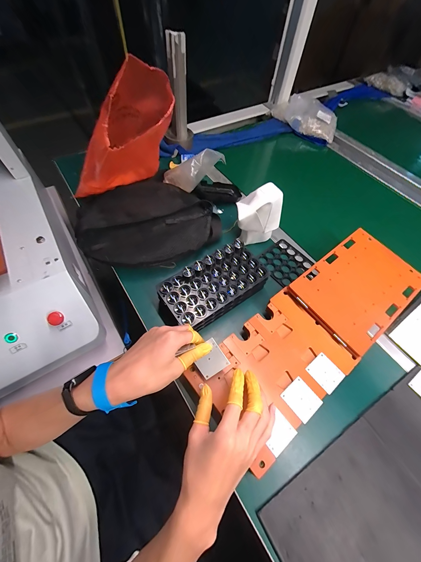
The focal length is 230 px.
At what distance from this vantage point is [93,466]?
0.450 meters

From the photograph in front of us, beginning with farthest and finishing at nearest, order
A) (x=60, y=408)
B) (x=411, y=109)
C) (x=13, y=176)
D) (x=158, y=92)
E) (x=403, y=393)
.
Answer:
(x=411, y=109) → (x=13, y=176) → (x=158, y=92) → (x=403, y=393) → (x=60, y=408)

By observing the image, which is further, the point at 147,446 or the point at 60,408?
the point at 147,446

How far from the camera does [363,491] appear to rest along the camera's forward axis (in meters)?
0.314

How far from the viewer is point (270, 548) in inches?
11.51

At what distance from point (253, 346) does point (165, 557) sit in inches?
10.43

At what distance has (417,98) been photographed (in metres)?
0.960

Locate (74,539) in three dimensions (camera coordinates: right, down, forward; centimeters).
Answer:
(-21.3, 40.4, 36.0)

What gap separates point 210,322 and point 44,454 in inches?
14.70

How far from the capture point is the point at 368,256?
46.0cm

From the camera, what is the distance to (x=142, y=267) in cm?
46.1

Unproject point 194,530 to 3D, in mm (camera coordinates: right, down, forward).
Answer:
(-17, 275, 254)

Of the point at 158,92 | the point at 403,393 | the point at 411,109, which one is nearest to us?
the point at 403,393

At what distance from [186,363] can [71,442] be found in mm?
328

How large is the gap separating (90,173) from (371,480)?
70.5cm

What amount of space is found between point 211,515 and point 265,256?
427 millimetres

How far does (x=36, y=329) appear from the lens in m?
0.486

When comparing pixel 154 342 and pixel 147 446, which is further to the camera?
pixel 147 446

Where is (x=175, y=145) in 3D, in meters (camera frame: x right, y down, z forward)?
(-0.102, -0.396, 0.676)

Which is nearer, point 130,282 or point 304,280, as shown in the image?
point 304,280

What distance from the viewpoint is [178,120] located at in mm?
650

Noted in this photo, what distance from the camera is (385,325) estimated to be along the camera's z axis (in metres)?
0.396

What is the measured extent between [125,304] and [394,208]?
959mm
